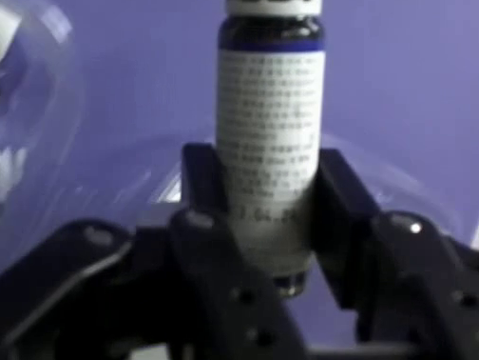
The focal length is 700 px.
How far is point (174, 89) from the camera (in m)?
0.258
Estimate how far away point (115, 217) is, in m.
0.276
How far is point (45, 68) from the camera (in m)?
0.254
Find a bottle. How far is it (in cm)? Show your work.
Position in the image: (269, 101)
Endpoints: (216, 118), (321, 123)
Span in pixels = √((321 - 216)² + (123 - 118)²) = 105 px
Physical span ≈ 2.3 cm
Distance = focal length × physical span / span in pixels = 700 × 2.3 / 105 = 15.3 cm
